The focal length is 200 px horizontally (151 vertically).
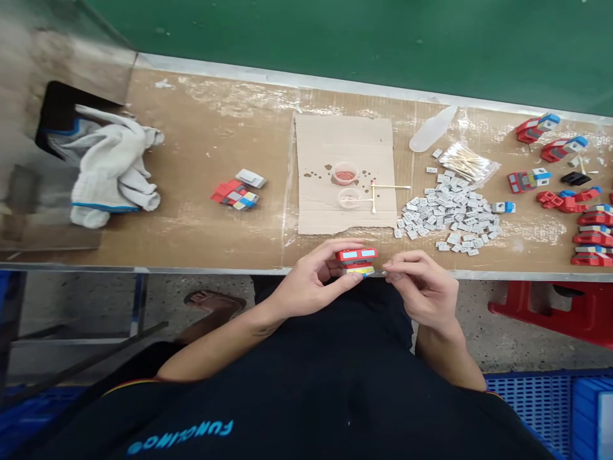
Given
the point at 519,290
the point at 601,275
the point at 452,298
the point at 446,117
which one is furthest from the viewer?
the point at 519,290

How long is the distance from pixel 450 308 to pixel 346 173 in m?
0.260

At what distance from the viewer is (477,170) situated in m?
0.279

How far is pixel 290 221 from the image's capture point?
325mm

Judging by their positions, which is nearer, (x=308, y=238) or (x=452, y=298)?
(x=452, y=298)

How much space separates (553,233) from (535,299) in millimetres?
1240

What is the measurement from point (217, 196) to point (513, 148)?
50.5 cm

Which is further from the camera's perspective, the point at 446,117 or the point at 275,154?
the point at 275,154

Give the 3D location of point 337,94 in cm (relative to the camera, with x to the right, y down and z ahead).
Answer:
(5.2, -29.4, 32.7)

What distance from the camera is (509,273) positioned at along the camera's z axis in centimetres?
28.1

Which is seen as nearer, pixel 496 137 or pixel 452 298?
pixel 452 298

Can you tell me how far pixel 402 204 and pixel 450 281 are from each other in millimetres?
178

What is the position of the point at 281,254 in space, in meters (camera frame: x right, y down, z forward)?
(-0.036, 0.051, 0.327)

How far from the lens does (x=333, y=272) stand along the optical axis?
0.879ft

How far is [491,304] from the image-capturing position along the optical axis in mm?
912

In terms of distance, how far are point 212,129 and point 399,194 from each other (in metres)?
0.316

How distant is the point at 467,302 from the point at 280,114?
1353mm

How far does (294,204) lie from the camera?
12.78 inches

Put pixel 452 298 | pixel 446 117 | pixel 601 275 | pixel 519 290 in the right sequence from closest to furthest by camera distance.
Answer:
pixel 452 298 < pixel 446 117 < pixel 601 275 < pixel 519 290

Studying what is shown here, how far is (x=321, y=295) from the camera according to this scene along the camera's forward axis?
212 mm

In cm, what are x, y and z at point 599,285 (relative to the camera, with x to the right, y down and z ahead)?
(113.2, 29.2, 53.6)

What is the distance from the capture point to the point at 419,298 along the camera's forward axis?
0.189m

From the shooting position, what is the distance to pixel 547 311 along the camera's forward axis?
92.8 centimetres
